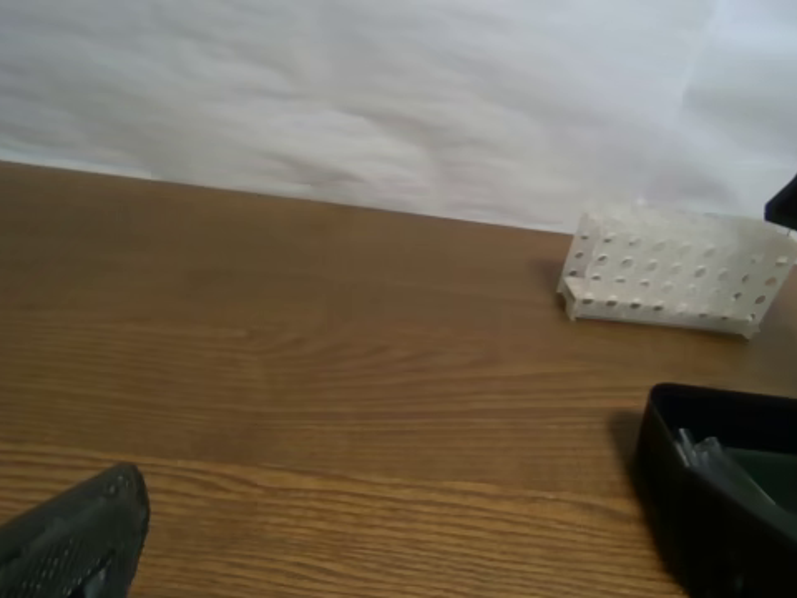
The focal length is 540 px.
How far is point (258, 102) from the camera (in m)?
0.57
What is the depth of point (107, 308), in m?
0.41
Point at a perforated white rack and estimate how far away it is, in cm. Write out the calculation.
Position in the image: (666, 266)
Edge pixels: (568, 257), (784, 280)
Span in the image = sqrt((784 - 568)**2 + (280 - 257)**2) = 217 px
Real span ~ 18.6 cm
Depth = focal length * real span / span in the image = 540 * 18.6 / 217 = 46.3 cm
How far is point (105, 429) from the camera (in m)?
0.31
